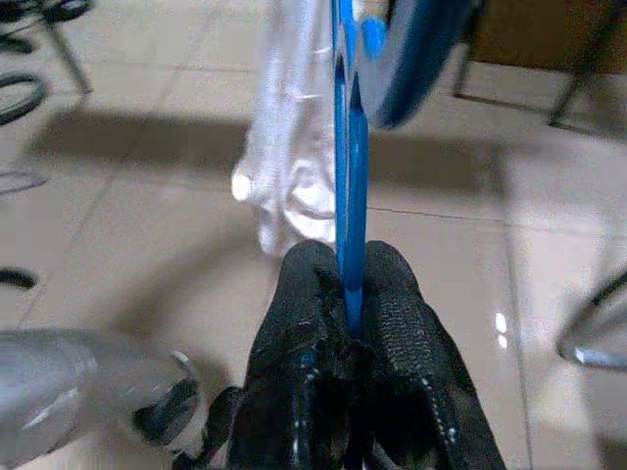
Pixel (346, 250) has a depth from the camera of 74 millimetres.
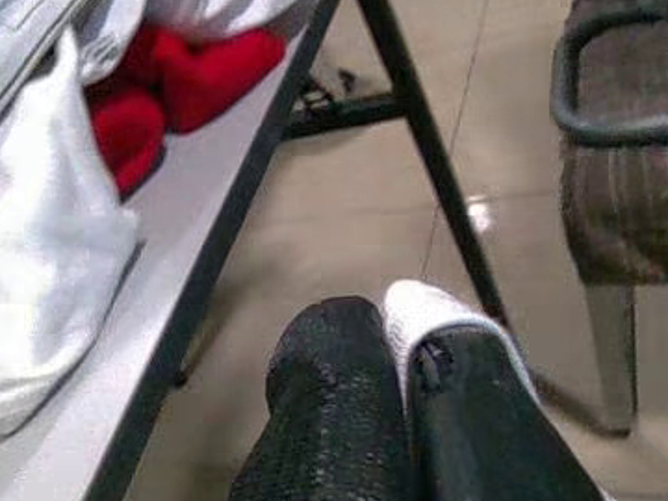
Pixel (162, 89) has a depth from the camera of 373 millimetres.
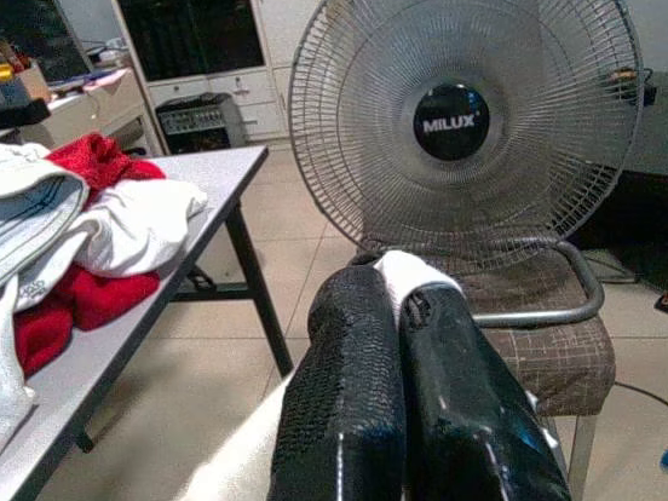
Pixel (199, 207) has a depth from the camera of 582 millimetres.
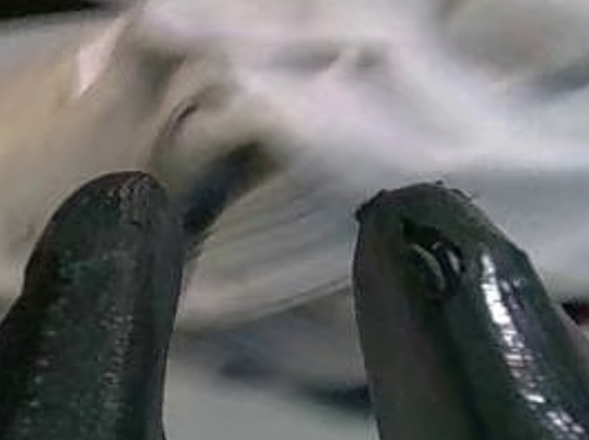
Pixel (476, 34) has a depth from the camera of 347 millimetres.
